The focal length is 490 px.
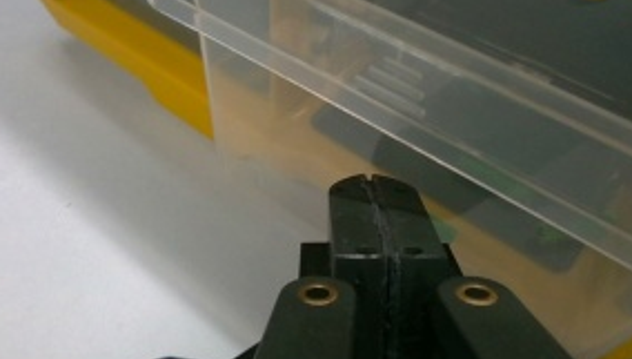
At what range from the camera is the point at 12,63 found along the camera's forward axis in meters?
0.225

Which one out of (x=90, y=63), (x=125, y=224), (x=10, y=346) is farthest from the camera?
(x=90, y=63)

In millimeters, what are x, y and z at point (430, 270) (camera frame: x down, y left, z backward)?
(14, -18, -74)

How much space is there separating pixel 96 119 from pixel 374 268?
0.169 meters

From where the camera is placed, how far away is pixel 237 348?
14.7cm

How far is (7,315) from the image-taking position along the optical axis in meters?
0.150

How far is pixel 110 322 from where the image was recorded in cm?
15.0

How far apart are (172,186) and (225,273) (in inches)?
1.71

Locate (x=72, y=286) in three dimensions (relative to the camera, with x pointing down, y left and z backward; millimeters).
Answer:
(35, 78, -157)

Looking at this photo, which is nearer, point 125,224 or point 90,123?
point 125,224

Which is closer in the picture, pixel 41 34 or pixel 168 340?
pixel 168 340

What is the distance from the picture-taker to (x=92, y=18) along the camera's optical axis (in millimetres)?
209

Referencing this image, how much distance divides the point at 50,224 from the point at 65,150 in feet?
0.116

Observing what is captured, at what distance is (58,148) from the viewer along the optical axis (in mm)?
194

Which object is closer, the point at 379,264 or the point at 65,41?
the point at 379,264

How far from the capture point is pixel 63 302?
0.154 m

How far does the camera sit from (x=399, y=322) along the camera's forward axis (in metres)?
0.076

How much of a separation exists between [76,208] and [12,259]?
0.026 metres

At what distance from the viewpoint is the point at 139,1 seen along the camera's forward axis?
0.664 ft

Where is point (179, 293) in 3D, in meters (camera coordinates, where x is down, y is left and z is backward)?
(0.037, 0.044, -0.158)

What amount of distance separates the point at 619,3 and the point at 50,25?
248 millimetres

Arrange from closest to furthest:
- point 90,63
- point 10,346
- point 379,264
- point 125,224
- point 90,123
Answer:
point 379,264, point 10,346, point 125,224, point 90,123, point 90,63

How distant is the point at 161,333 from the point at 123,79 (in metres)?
0.124
